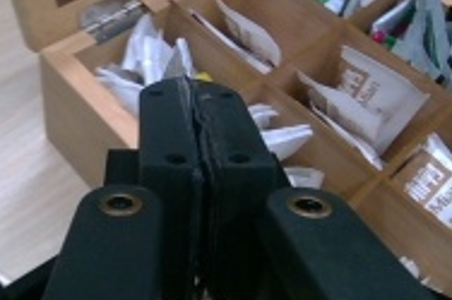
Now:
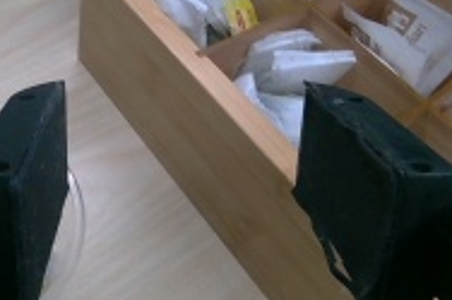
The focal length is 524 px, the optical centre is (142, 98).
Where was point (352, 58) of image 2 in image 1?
[308, 132]
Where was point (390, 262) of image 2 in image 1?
on the gripper
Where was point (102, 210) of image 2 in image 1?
hidden
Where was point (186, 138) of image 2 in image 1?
hidden
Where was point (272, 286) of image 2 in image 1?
out of view
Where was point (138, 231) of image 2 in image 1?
out of view
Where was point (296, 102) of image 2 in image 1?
hidden
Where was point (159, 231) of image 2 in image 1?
out of view
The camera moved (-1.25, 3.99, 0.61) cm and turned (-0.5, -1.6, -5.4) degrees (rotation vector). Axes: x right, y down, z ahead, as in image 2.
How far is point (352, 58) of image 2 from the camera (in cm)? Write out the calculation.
Same point in image 1: (308, 132)
Lens distortion: small
With the camera's turn undone = (308, 132) rotated by (0.5, 1.6, 5.4) degrees = (320, 144)
Parallax in y = 144 - 58 = 86 px
Pixels from centre = 144 - 98 = 46 px
Depth = (focal length · move down - pixels from centre · move ahead) / parallax = (524 · 3.99 - 46 · 0.61) / 86 = (2090.76 - 28.06) / 86 = 2062.7 / 86 = 24.0 cm
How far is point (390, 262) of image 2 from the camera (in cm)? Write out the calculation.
Same point in image 1: it moves with the camera, so can't triangulate
Depth by eye ≈ 7.6 cm
